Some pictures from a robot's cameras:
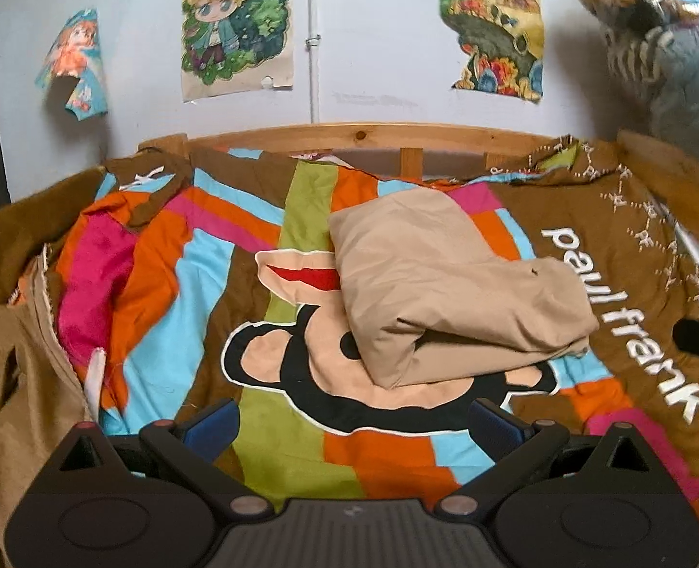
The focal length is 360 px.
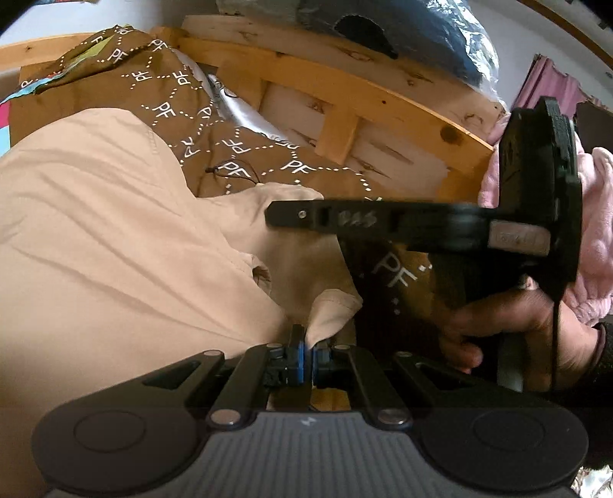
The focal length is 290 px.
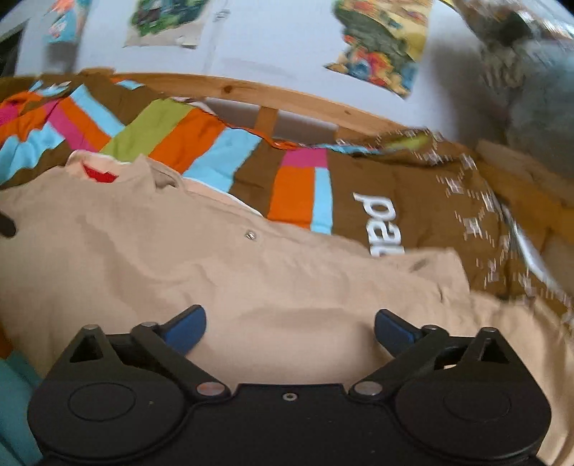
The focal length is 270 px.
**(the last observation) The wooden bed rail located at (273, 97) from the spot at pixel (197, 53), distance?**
11 inches

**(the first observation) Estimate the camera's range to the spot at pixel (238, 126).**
28 inches

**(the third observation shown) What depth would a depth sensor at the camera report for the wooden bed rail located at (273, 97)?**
21 inches

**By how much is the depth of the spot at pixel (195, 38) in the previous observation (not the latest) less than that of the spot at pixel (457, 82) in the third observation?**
4 inches

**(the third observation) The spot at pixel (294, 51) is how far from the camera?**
21 inches

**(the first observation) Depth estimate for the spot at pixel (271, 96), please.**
27 inches

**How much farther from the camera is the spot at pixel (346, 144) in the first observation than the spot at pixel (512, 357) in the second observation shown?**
23 inches

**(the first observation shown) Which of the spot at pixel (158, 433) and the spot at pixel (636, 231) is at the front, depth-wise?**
The spot at pixel (158, 433)

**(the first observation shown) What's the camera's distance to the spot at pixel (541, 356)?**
13 inches

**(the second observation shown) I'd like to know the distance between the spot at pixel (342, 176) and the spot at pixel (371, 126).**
5 inches

